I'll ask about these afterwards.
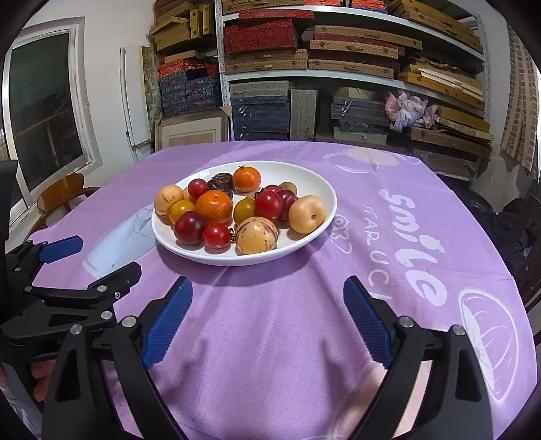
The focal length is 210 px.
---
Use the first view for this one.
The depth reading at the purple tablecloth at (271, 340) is 16 centimetres.
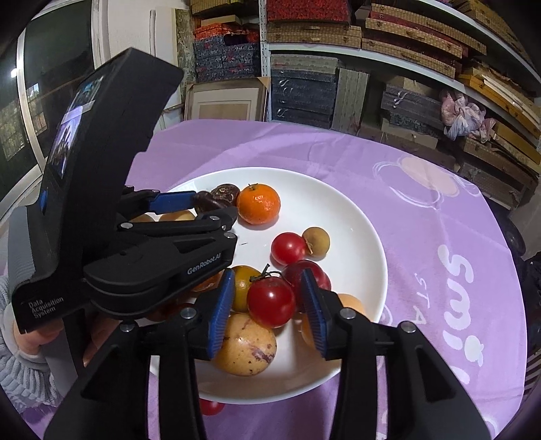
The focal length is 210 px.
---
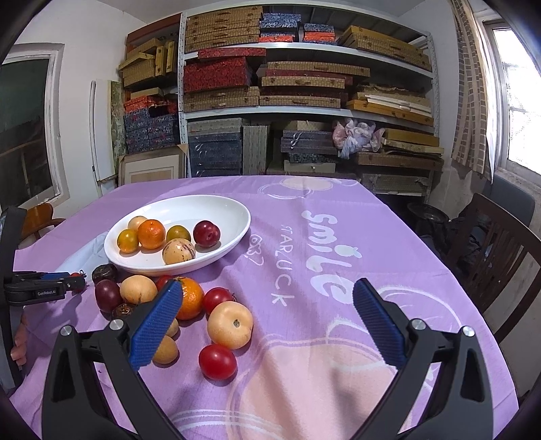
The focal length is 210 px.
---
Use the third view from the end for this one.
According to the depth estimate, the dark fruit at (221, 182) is 34 centimetres from the camera.
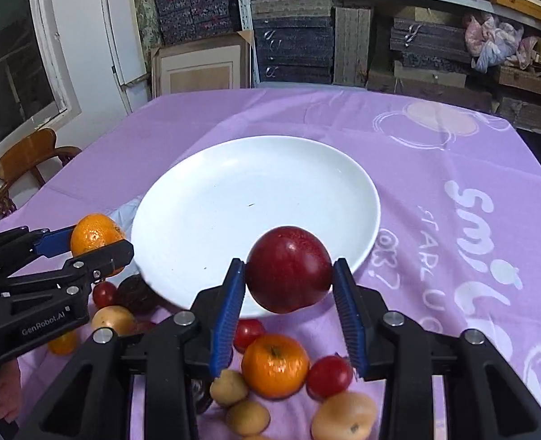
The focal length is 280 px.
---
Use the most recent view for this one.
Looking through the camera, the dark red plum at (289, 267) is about 11 centimetres away.
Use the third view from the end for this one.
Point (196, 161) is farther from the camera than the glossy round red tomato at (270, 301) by 26 centimetres.
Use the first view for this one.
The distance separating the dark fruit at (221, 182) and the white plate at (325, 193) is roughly 17 centimetres.
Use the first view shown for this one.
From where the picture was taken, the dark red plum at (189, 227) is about 22 centimetres away.
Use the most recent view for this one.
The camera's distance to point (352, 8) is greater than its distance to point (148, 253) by 67 centimetres.
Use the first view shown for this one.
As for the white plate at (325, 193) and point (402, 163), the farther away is point (402, 163).
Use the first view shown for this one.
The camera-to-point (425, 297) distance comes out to 17 centimetres.
